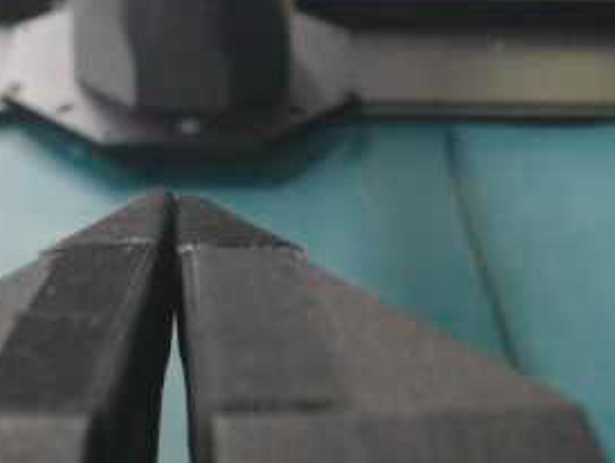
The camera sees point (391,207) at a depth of 773 mm.
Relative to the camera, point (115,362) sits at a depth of 107 mm.
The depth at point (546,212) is 775 mm.
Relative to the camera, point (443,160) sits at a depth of 817 mm.
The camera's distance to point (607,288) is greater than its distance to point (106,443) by 611 mm.
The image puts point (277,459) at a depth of 85 mm.
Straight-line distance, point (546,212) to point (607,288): 74 mm.
